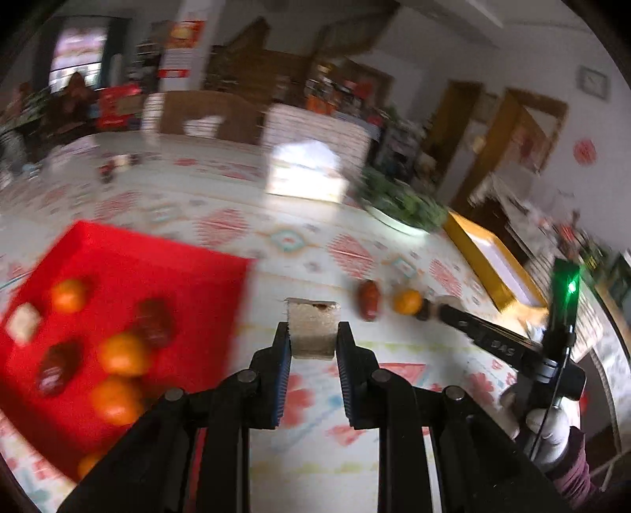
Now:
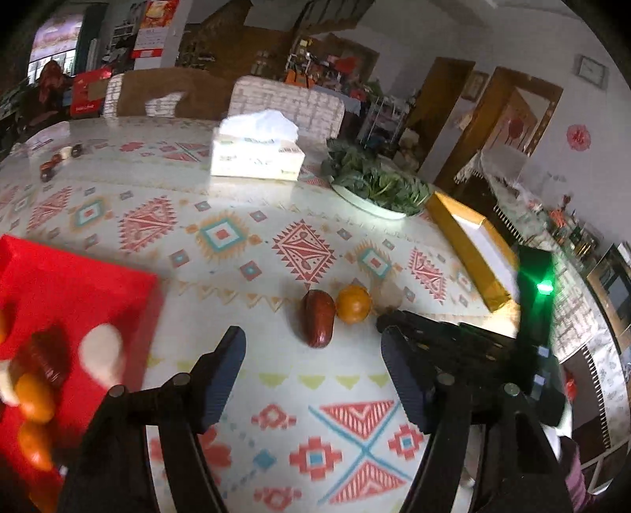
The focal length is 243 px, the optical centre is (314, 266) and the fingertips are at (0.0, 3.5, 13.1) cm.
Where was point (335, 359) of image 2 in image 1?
[382, 331]
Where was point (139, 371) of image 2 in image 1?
[239, 333]
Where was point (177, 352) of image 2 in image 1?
[268, 322]
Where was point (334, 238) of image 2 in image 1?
[372, 248]
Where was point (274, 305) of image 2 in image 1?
[335, 292]
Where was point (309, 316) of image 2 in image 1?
[365, 297]
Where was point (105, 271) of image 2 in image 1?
[205, 256]
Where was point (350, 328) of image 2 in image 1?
[391, 311]
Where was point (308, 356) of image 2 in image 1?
[364, 328]
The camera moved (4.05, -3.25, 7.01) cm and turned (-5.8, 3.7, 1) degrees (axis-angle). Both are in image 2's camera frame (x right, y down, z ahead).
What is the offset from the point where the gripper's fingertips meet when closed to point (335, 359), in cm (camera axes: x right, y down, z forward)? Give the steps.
Same point in image 1: (382, 331)
Lens distortion: small
With the camera's turn undone = (382, 331) rotated by (5.8, -3.7, -1) degrees = (365, 303)
Shift in y = 303 - 359 = -56 px
Pixels from centre = 303 - 266 = 37 px
Depth = (focal length × move down - pixels from centre × move ahead) / shift = (243 × (-3.25) - 37 × 7.01) / (-56) = (-789.75 - 259.37) / (-56) = -1049.12 / (-56) = 18.7 cm
Right of the camera ≈ 1.8 cm
Down from the camera ≈ 7.6 cm
Offset = (right, down, depth) - fingertips = (1.8, 7.6, 18.7) - (0.0, 3.5, 13.1) = (1.8, 4.1, 5.6) cm
Between the fingers? no
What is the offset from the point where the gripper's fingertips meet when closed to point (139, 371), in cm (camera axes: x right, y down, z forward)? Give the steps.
Same point in image 1: (239, 333)
Lens distortion: too large to triangulate
Depth by eye ≈ 11.6 cm
Right of the camera ≈ -11.4 cm
Down from the camera ≈ 6.9 cm
Offset = (right, down, depth) - fingertips = (-11.4, 6.9, 11.6) - (0.0, 3.5, 13.1) = (-11.4, 3.4, -1.5) cm
Between the fingers? no
